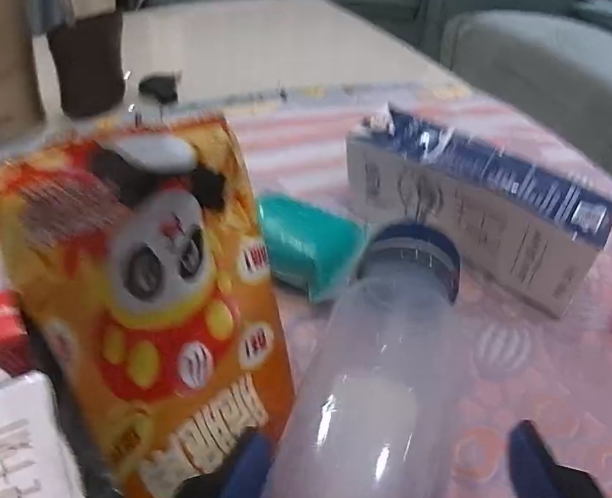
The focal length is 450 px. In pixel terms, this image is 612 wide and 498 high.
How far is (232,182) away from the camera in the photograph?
0.492ft

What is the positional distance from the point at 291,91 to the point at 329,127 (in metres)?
0.103

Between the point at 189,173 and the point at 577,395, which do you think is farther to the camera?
the point at 577,395

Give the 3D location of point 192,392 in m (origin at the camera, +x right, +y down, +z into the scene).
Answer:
(-0.036, 0.043, 0.133)

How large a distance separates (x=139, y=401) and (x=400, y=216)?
191 mm

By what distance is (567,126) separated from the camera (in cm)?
70.3

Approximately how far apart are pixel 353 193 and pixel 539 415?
169 mm

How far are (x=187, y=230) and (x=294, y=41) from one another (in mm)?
592

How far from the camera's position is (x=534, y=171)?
21.6 centimetres

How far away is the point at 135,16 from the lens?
0.911m

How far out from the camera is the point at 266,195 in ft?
0.851

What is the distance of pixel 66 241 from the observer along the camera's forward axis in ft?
0.315

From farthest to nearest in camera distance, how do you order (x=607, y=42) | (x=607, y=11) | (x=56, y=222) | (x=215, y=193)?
(x=607, y=11) > (x=607, y=42) > (x=215, y=193) > (x=56, y=222)

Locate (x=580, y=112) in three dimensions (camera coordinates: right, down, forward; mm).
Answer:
(465, -262, 668)

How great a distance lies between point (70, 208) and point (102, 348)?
0.036 m

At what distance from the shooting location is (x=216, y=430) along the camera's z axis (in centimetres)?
14.0

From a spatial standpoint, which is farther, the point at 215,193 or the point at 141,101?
the point at 141,101

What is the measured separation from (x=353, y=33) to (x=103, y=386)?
70.8cm

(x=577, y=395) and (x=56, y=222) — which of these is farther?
(x=577, y=395)

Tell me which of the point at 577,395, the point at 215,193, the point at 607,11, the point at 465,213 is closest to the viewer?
the point at 215,193

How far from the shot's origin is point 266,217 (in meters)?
0.244

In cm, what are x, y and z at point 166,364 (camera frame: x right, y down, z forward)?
(-4.2, 3.2, 12.5)

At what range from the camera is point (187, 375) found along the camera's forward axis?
0.432ft
